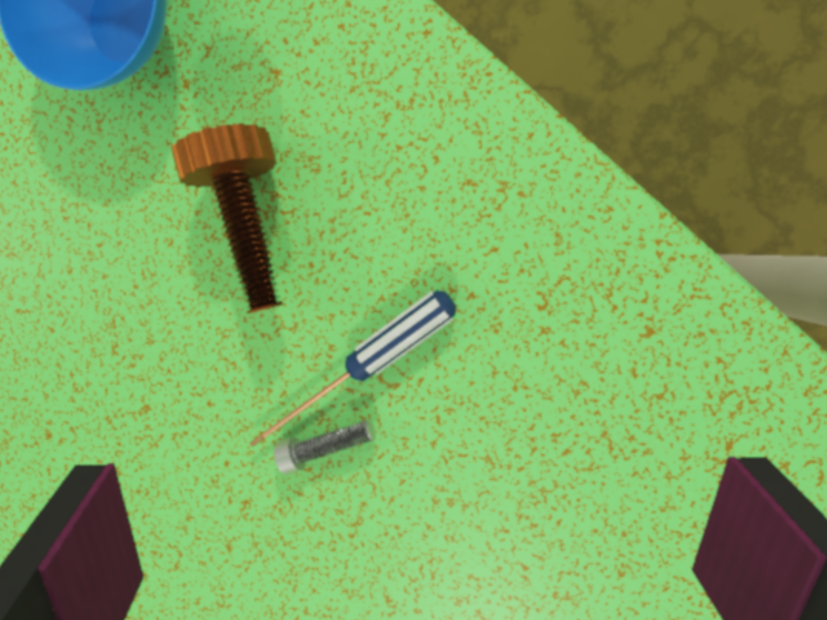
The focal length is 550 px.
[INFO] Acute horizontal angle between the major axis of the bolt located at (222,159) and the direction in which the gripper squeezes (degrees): 76
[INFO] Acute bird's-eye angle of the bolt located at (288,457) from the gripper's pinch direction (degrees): 21
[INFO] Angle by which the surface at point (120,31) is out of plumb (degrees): 90
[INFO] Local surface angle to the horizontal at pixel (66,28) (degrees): 48
